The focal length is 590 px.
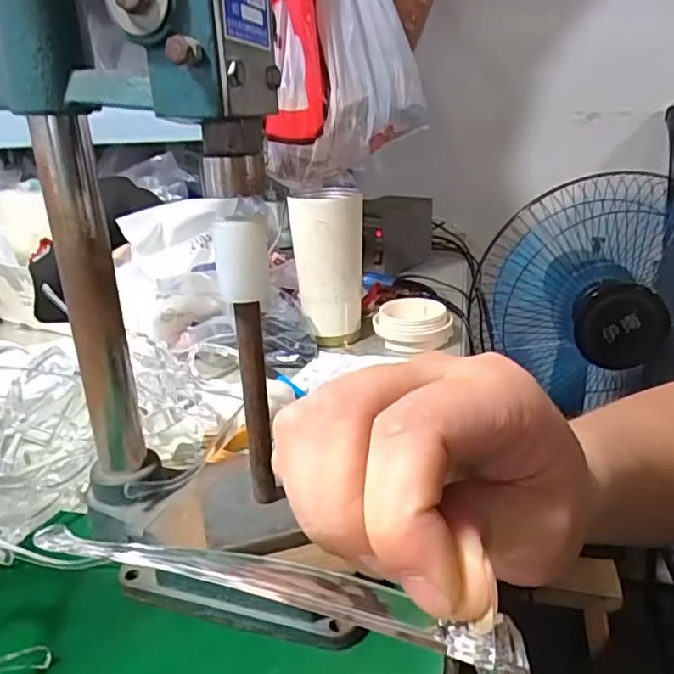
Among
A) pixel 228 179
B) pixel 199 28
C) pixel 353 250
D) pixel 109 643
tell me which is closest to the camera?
pixel 199 28

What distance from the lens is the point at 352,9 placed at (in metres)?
0.625

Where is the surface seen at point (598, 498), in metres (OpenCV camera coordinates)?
(0.093, 0.058, 0.212)

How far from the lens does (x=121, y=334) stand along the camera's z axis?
0.351 m

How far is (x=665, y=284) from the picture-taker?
75.3 centimetres

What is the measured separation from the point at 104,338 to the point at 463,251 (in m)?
0.790

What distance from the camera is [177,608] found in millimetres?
322

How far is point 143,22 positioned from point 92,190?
4.28 inches

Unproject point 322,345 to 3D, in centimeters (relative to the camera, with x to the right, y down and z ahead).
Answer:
(-1.7, 1.0, 66.1)

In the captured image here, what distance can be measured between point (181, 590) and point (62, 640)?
0.208 ft

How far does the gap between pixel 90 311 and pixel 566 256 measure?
56.0cm

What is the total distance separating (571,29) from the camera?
1084 millimetres

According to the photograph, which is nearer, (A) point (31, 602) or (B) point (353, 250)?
(A) point (31, 602)

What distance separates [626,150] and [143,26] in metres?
1.109

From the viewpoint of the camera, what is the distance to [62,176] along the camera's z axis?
306mm

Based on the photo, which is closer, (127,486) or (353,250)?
(127,486)

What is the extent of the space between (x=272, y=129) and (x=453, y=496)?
1.946 feet

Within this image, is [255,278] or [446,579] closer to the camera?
[446,579]

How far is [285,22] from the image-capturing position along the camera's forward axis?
0.610m

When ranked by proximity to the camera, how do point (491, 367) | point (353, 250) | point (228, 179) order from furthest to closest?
point (353, 250), point (228, 179), point (491, 367)

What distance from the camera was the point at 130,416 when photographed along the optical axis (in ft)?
1.217

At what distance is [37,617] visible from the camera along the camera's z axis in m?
0.328

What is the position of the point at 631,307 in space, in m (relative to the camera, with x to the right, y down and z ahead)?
(0.331, -0.033, 0.665)
